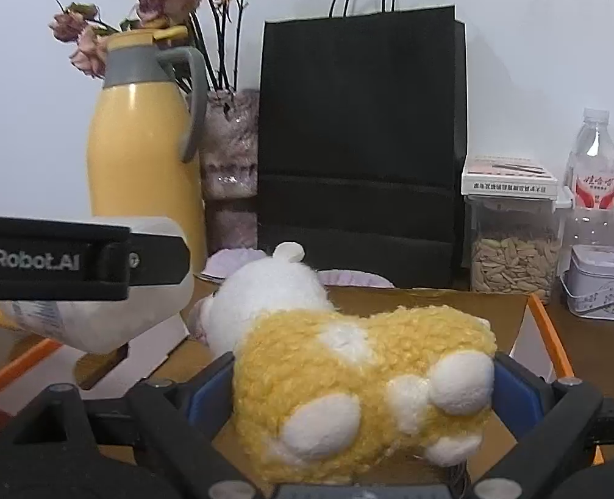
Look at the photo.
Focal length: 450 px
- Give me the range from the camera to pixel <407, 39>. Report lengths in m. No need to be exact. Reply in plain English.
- Pixel <407, 39> has a depth from the camera of 0.45m.
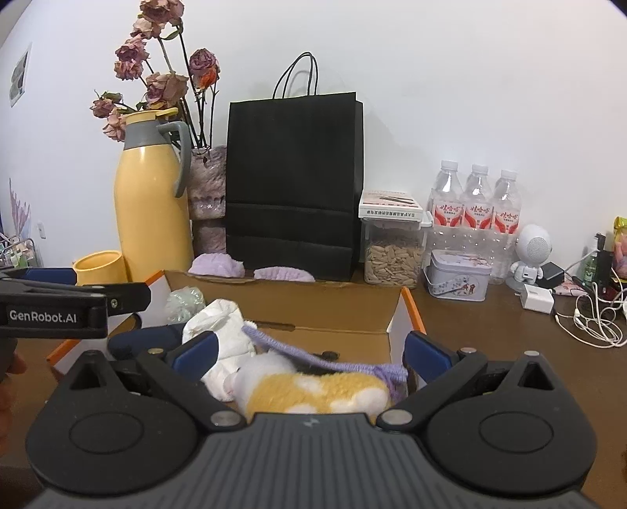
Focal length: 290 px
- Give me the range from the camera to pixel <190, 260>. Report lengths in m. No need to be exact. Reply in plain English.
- Pixel <190, 260> has a depth from the camera of 0.50m.
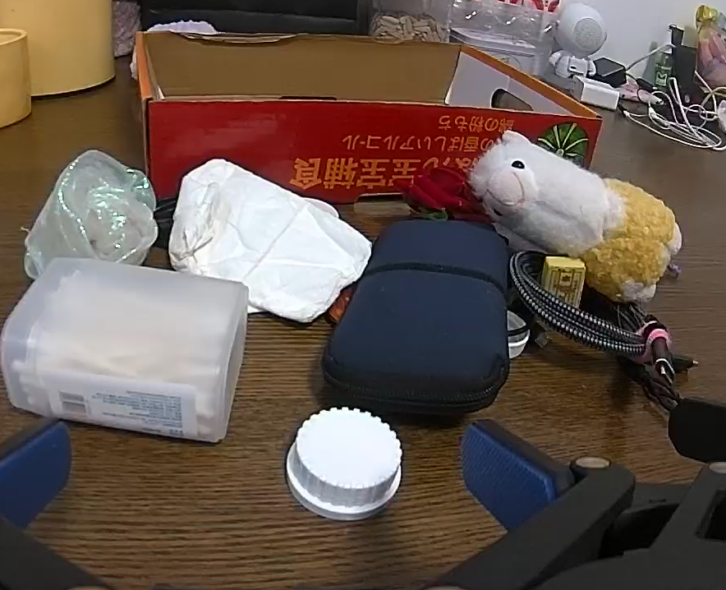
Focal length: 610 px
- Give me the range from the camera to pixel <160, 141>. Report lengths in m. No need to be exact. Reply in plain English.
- Pixel <160, 141> has a depth from the camera of 0.32m.
